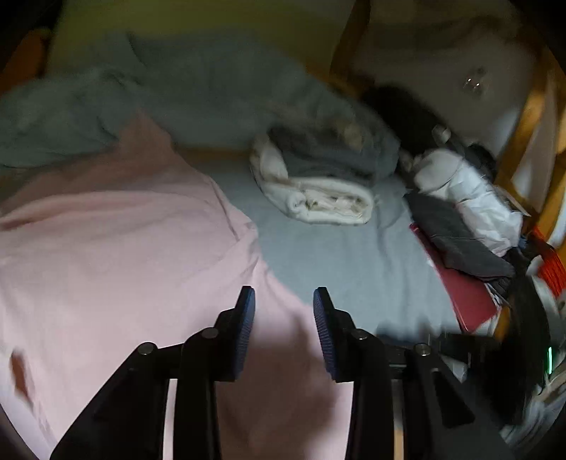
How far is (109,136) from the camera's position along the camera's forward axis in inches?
12.18

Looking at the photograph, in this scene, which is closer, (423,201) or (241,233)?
(241,233)

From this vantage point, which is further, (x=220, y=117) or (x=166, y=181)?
(x=220, y=117)

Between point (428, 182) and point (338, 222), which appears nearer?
point (338, 222)

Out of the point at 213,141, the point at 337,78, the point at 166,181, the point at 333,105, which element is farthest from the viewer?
the point at 337,78

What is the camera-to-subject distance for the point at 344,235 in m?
0.317

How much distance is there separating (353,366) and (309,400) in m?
0.111

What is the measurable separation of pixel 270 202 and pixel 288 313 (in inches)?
7.09

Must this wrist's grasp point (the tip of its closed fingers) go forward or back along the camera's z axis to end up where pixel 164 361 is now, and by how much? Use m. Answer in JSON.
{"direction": "back", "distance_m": 0.066}

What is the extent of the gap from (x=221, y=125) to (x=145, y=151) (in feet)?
0.526

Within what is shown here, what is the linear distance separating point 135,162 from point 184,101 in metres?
0.194

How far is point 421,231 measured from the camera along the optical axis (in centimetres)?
37.8

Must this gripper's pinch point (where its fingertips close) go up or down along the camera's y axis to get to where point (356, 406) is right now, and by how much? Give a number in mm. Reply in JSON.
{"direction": "down", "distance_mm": 19}

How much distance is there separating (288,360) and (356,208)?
0.248 meters

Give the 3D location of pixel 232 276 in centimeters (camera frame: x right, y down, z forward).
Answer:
(-4.9, 4.1, 21.1)

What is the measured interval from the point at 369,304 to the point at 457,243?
0.273m

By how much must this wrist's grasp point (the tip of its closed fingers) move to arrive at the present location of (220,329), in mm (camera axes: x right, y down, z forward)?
(-25, 4, -49)

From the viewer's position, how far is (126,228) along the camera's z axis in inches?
8.33

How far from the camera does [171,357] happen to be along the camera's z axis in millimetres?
66

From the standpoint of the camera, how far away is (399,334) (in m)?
0.212

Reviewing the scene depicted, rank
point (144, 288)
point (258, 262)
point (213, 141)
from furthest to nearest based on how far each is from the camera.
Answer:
point (213, 141)
point (258, 262)
point (144, 288)

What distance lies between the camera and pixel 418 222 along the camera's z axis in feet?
1.260

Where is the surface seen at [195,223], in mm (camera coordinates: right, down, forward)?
(-103, -14, 247)

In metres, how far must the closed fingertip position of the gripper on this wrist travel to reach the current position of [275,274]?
0.105

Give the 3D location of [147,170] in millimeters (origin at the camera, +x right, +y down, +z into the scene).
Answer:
(-223, -109, 300)

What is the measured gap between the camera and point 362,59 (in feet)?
2.627

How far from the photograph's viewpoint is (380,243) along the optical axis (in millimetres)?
320
